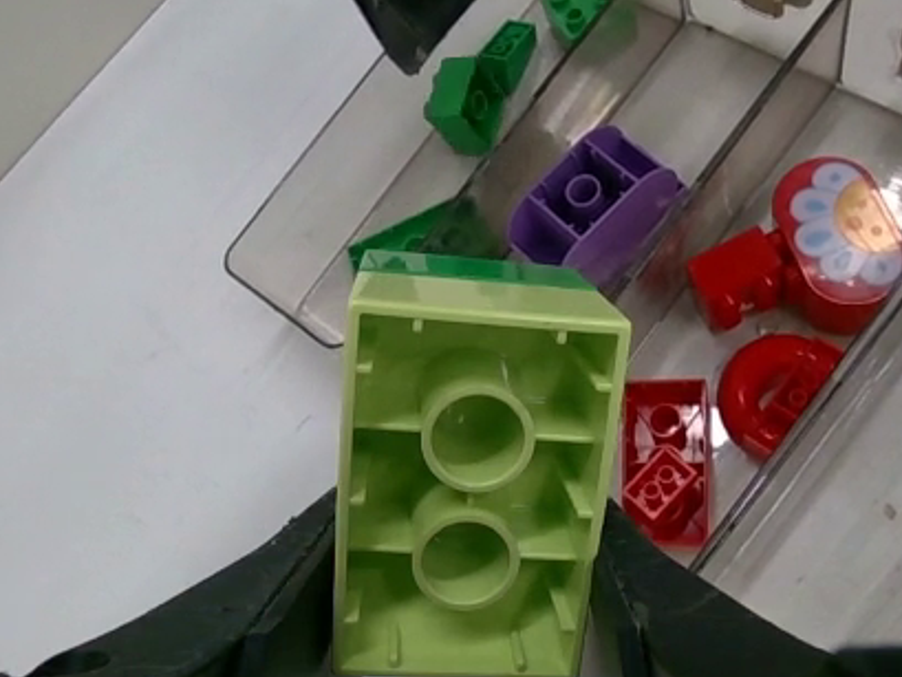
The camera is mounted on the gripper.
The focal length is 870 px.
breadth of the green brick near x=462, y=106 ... 35 mm.
